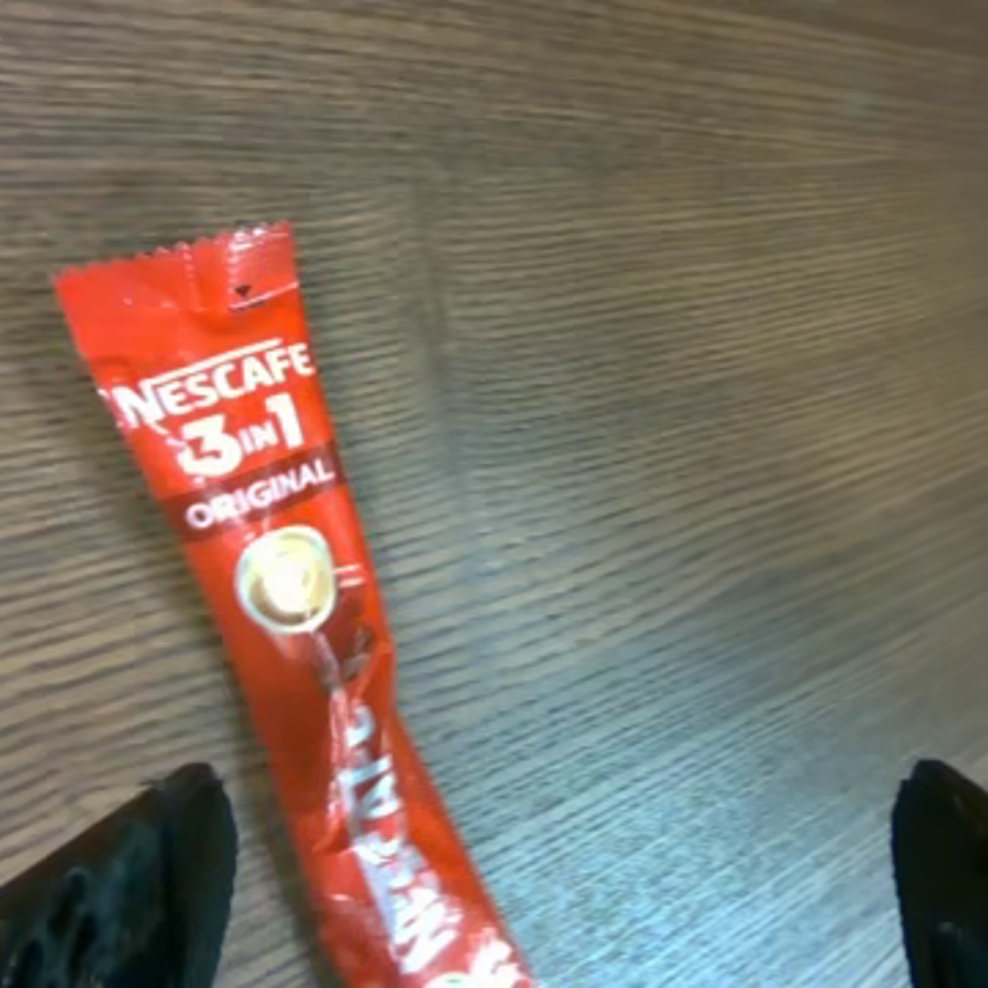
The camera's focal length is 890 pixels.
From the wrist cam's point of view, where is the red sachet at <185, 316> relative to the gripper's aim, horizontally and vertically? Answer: 5.6 centimeters left / 3.9 centimeters up
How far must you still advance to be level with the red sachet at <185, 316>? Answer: Approx. 5.6 centimeters
